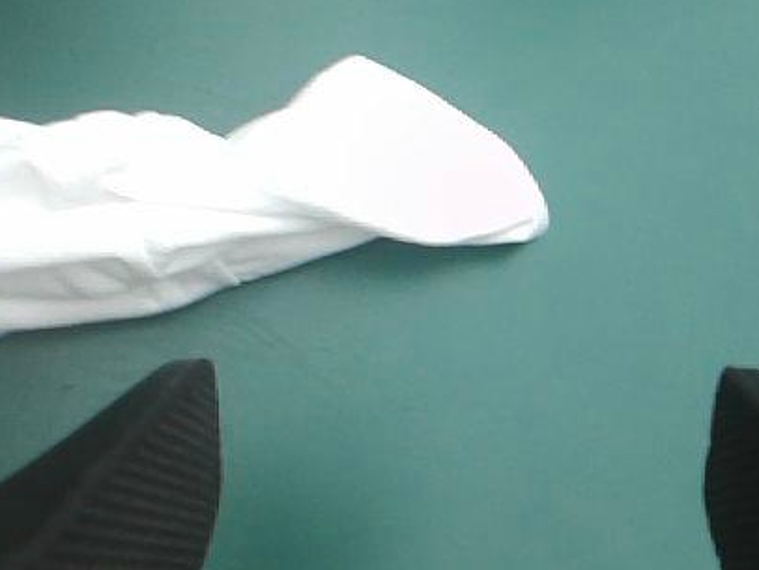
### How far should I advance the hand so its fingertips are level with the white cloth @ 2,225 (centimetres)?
The fingertips would draw even with the white cloth @ 2,225 after a forward move of 21.7 centimetres.

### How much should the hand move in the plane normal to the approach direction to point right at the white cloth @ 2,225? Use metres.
To center the white cloth @ 2,225 on the tool axis, the gripper moves 0.172 metres left and 0.063 metres down.

